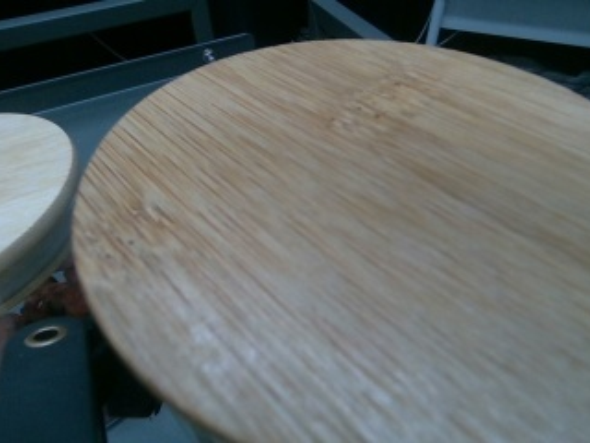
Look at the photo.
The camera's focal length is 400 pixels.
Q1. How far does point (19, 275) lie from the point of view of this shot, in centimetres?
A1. Roughly 8.3 centimetres.

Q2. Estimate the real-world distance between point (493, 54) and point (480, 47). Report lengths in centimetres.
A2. Roughly 6.9 centimetres.

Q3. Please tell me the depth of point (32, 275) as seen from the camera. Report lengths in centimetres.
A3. Roughly 8.7 centimetres.

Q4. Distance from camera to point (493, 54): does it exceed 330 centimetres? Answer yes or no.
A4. No.

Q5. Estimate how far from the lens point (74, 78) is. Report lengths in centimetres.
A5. Roughly 26.6 centimetres.

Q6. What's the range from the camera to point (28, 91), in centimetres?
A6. Roughly 25.9 centimetres.

